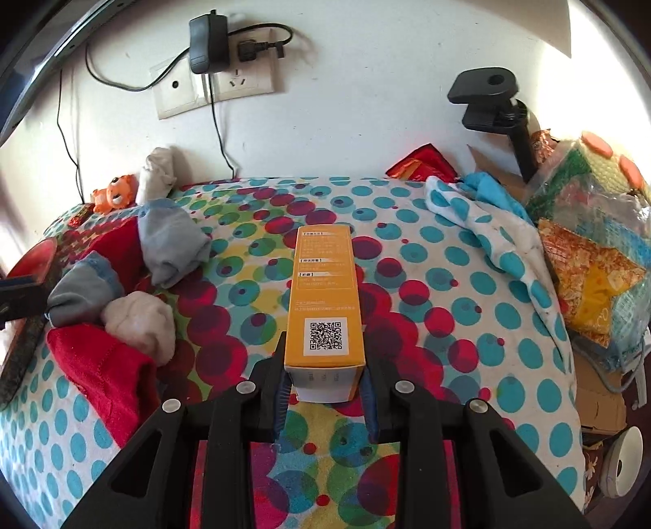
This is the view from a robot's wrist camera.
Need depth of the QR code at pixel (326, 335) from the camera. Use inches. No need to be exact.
Approximately 4 in.
